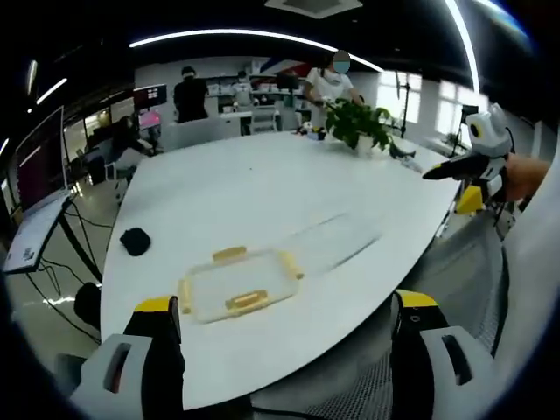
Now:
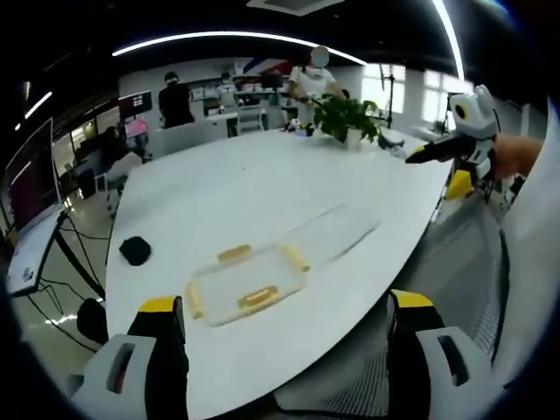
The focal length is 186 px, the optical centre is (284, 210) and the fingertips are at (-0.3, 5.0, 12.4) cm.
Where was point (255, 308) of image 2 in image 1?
[243, 310]
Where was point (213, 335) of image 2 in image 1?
[204, 332]
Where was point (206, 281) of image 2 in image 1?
[199, 279]
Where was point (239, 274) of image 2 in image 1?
[232, 275]
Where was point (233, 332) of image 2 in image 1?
[222, 331]
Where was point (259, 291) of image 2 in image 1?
[247, 294]
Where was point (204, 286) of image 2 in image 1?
[197, 284]
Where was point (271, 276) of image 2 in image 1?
[264, 280]
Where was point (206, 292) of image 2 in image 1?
[198, 290]
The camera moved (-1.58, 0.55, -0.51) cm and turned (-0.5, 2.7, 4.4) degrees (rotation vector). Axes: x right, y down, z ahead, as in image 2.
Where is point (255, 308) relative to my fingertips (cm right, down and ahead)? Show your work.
Same point in image 1: (243, 310)
Lens distortion: large, but it has little effect on this depth
Without the rotation = (243, 310) rotated by (0.5, -2.7, -4.4) degrees = (242, 312)
Shift in x = 242 − 255 = -13 px
Pixels from centre = 242 − 284 = -42 px
Depth = (focal length × move right − pixels from centre × move ahead) ÷ shift = (186 × (-1.58) − (-42) × (-0.51)) ÷ (-13) = (-293.88 − 21.42) ÷ (-13) = -315.3 ÷ (-13) = 24.3 cm
Right of the camera ≈ -4.3 cm
Down from the camera ≈ 14.4 cm
From the fingertips = (right, down, depth) − fingertips = (-4.3, 14.4, 24.3) − (-0.3, 5.0, 12.4) = (-4.0, 9.4, 11.9) cm
If I closed now, would that point be between the fingertips? no
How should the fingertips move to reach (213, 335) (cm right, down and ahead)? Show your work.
Same point in image 1: (204, 332)
Lens distortion: too large to triangulate
Depth by eye ≈ 20.2 cm
Right of the camera ≈ -10.0 cm
Down from the camera ≈ 17.5 cm
From the fingertips = (right, down, depth) − fingertips = (-10.0, 17.5, 20.2) − (-0.3, 5.0, 12.4) = (-9.7, 12.5, 7.8) cm
If I closed now, would that point be between the fingertips? no
